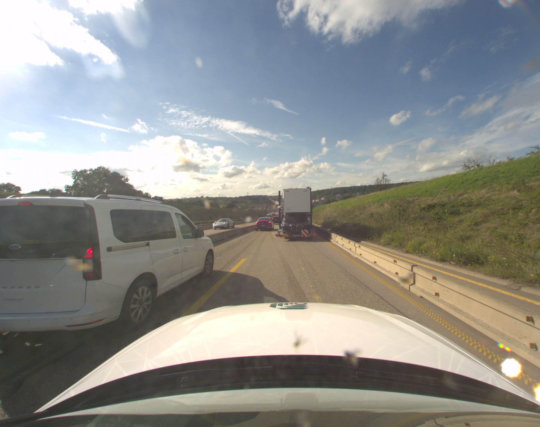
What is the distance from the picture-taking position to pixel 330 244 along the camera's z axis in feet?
39.0

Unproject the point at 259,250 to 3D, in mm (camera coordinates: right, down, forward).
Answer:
(-435, 1661, 10661)

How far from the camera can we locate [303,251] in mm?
9753

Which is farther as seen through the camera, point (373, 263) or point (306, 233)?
point (306, 233)

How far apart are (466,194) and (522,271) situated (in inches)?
663

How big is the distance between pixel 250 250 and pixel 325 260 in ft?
13.2

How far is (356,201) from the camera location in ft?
174

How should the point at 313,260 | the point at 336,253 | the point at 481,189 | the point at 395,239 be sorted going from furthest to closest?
the point at 481,189 → the point at 395,239 → the point at 336,253 → the point at 313,260

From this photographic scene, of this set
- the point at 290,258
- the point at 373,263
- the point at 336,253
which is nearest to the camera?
the point at 373,263

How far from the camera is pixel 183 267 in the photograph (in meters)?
4.62

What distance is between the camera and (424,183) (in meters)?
29.4

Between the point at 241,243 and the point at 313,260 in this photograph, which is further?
the point at 241,243

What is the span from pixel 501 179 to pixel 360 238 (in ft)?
42.1

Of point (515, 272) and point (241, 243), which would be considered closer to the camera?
point (515, 272)

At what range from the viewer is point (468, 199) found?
15746 mm

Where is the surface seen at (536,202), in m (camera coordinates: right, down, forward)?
(11.31, -0.46, 8.97)

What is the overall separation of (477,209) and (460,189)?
802 centimetres

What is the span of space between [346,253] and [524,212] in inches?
316

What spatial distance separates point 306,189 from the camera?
566 inches

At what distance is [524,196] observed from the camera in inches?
391

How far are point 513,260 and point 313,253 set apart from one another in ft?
19.2

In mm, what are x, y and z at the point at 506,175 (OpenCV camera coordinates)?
(17686, -2826, 15949)

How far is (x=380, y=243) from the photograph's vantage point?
10.7 meters
